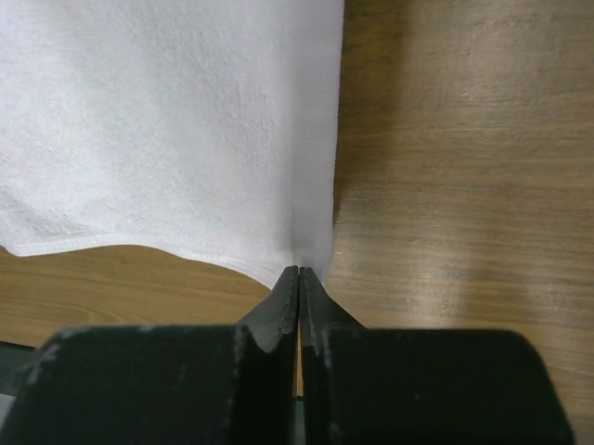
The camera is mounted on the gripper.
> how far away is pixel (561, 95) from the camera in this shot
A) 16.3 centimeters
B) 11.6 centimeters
B) 11.6 centimeters
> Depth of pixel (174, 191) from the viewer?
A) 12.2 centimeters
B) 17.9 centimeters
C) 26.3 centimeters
B) 17.9 centimeters
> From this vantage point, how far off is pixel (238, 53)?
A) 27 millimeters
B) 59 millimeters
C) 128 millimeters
C) 128 millimeters
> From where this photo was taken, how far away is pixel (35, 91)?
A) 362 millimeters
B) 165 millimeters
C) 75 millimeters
B) 165 millimeters
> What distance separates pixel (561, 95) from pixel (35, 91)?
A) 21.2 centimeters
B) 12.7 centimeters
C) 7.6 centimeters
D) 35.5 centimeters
A) 21.2 centimeters
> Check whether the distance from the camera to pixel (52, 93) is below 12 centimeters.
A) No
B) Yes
A) No
